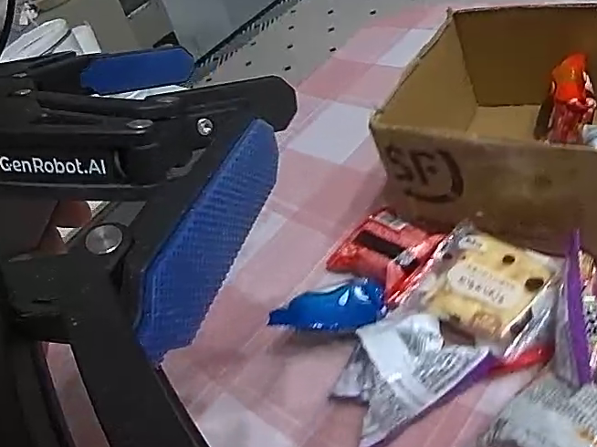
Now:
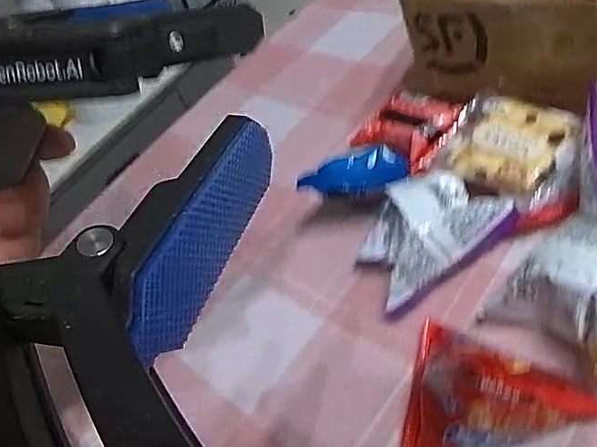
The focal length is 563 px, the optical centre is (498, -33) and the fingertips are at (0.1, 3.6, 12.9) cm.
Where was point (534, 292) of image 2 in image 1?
out of view
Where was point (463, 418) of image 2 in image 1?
out of view
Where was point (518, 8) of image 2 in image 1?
[493, 149]
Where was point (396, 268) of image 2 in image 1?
[369, 410]
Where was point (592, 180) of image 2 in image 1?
[567, 342]
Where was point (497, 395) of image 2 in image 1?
out of view
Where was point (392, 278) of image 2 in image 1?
[365, 418]
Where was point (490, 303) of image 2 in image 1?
out of view
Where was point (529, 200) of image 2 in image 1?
[505, 348]
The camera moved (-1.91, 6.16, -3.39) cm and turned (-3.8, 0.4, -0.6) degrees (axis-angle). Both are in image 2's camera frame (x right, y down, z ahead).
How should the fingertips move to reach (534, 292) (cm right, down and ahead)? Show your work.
In image 1: out of view, so can't triangulate
Depth by eye ≈ 24.8 cm
Right of the camera ≈ 1.8 cm
Down from the camera ≈ 16.3 cm
From the fingertips = (right, down, depth) − fingertips = (1.8, 16.3, 24.8) − (0.1, 3.6, 12.9) = (1.7, 12.7, 11.9) cm
Between the fingers? no
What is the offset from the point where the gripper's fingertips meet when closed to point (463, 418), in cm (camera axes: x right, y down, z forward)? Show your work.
In image 1: out of view, so can't triangulate
Depth by eye ≈ 20.7 cm
Right of the camera ≈ -1.7 cm
Down from the camera ≈ 21.9 cm
From the fingertips = (right, down, depth) − fingertips = (-1.7, 21.9, 20.7) − (0.1, 3.6, 12.9) = (-1.8, 18.3, 7.8) cm
Between the fingers? no
